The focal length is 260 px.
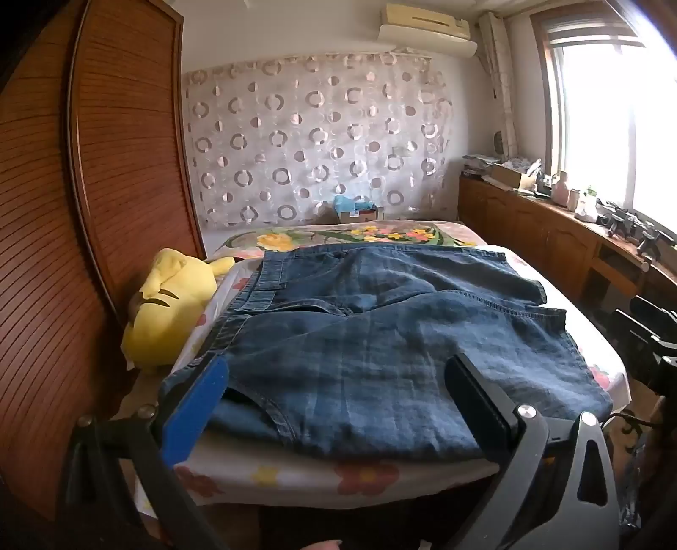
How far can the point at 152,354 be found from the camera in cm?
47.9

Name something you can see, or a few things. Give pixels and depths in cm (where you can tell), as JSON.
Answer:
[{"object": "cardboard box", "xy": [359, 214], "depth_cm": 199.5}, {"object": "wooden wardrobe", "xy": [106, 191]}, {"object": "waistband", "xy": [262, 279], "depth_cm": 47.2}, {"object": "low wooden cabinet", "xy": [550, 237], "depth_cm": 115.9}, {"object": "bed", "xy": [368, 470], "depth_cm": 18.1}, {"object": "yellow plush toy", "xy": [169, 305], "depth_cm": 54.0}]

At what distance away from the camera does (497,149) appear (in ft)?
6.18

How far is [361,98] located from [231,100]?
41.75 inches

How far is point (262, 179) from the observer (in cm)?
197.5

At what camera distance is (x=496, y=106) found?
63.04 inches

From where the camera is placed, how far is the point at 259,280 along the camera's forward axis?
473 mm

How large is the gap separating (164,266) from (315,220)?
169.6 centimetres

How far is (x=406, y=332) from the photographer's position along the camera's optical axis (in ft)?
0.91

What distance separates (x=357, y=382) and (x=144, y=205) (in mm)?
972

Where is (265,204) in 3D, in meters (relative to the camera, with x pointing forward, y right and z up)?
(2.085, -0.605, 0.647)

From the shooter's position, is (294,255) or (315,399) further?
(294,255)

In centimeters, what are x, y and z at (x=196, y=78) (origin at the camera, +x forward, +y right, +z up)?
(143.5, -117.2, 169.4)

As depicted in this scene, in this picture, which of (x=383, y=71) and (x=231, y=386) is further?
(x=383, y=71)

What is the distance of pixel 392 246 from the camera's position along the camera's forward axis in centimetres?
54.9

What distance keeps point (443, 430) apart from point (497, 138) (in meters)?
2.62

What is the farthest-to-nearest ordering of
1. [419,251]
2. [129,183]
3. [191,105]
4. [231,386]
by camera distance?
[191,105] > [129,183] > [419,251] > [231,386]

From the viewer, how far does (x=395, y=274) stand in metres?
0.42
